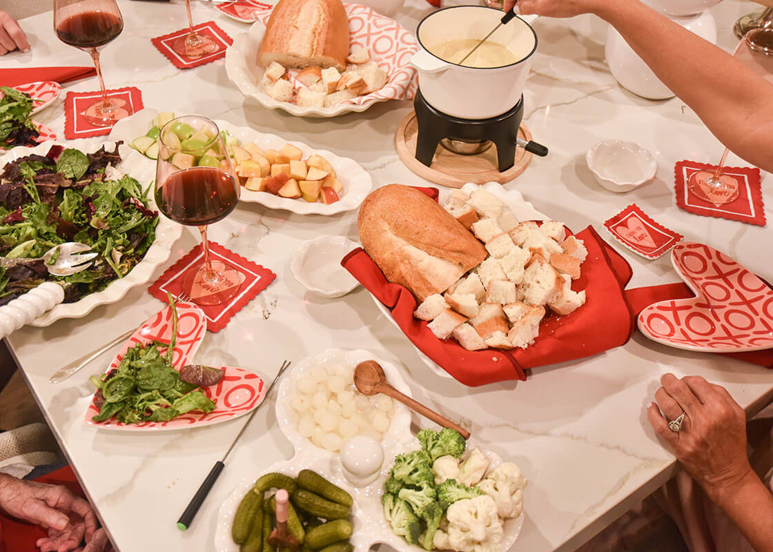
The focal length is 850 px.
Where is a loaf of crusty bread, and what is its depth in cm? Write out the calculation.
Position in the image: (416, 239)
Edge pixels: (363, 203), (462, 274)
Size in pixels = √((462 - 363)² + (274 - 203)²) = 122 px
Real size ≈ 15.0 cm
Distance = focal length · real size / size in pixels = 850 · 15.0 / 122 = 104.5 cm
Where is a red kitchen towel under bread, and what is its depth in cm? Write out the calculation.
Position in the image: (552, 327)
Edge pixels: (397, 322), (633, 315)
Size in pixels = √((633 - 397)² + (322 - 315)²) = 236 px
Real size ≈ 27.9 cm
Distance = focal length · real size / size in pixels = 850 · 27.9 / 236 = 100.5 cm
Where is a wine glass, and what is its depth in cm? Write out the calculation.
Position in the image: (197, 197)
Edge pixels: (185, 116), (214, 303)
Size in pixels = √((214 - 185)² + (303 - 116)²) = 189 px
Real size ≈ 21.9 cm
Distance = focal length · real size / size in pixels = 850 · 21.9 / 189 = 98.5 cm
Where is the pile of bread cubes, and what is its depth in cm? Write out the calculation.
Position in the image: (506, 277)
Edge pixels: (460, 342), (546, 220)
Size in pixels = √((546 - 460)² + (342 - 220)²) = 149 px
Real size ≈ 17.9 cm
Distance = focal length · real size / size in pixels = 850 · 17.9 / 149 = 102.1 cm
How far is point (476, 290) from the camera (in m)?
1.02
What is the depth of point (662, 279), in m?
1.13
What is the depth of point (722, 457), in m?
0.93
